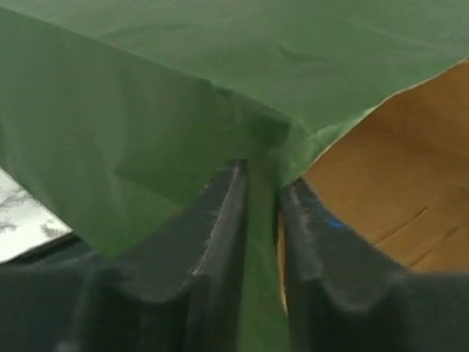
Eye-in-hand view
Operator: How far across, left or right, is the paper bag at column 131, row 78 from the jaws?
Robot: Left: 1.8 in
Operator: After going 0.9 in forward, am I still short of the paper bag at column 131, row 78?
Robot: Yes
